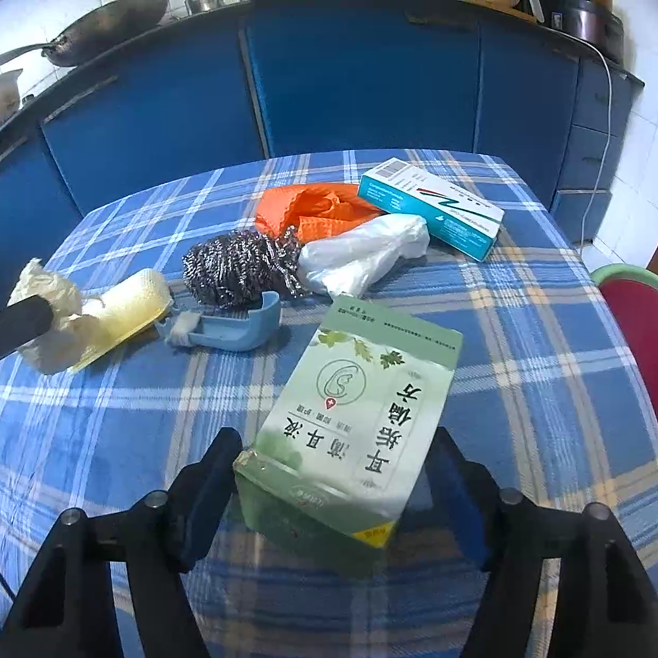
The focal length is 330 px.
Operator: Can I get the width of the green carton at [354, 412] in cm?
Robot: About 5.3 centimetres.
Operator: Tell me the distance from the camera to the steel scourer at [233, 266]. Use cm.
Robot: About 15.2 centimetres.
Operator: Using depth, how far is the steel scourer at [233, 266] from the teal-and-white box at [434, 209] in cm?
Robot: About 11.7 centimetres.
